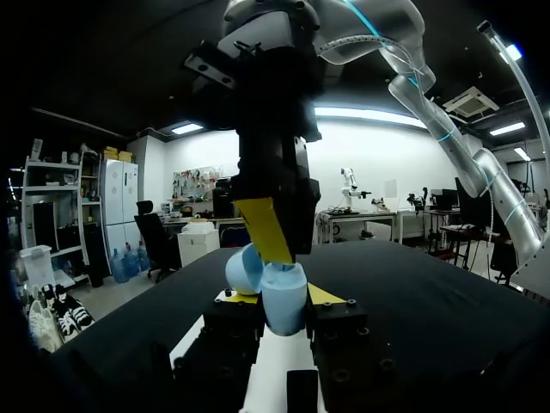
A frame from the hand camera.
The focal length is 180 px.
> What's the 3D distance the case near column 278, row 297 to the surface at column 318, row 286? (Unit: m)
0.26 m
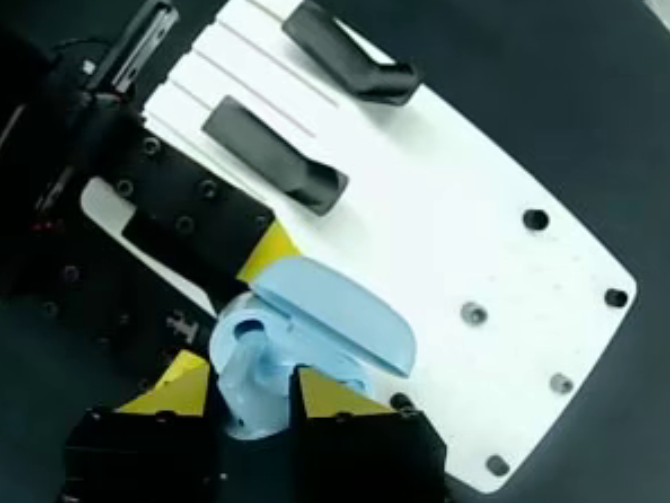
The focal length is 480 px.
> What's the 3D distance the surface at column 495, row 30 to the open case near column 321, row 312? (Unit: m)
0.22 m
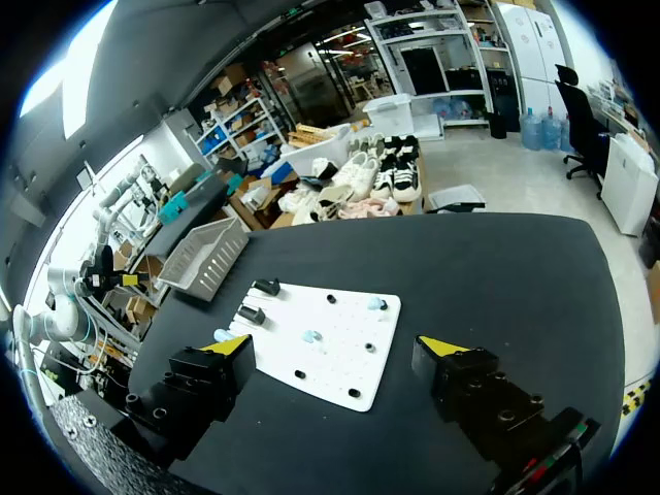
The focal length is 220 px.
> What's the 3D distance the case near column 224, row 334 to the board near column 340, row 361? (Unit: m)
0.18 m
